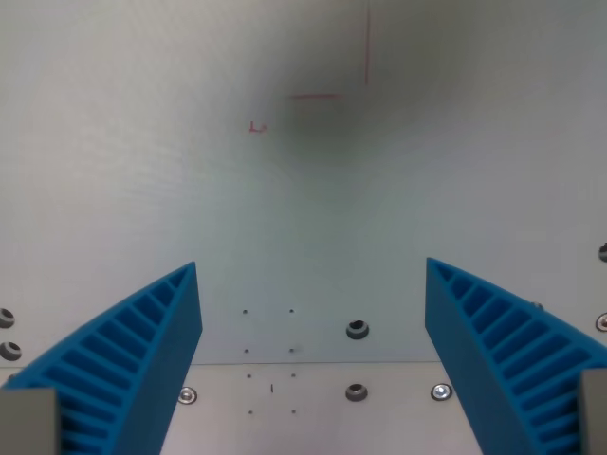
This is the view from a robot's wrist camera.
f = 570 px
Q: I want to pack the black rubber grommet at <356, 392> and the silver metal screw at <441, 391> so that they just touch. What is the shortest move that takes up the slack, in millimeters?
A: 54
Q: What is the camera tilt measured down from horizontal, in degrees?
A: 67
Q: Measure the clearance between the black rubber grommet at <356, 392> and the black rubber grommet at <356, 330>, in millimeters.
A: 42
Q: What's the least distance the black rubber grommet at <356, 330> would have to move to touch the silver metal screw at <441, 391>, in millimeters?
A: 76
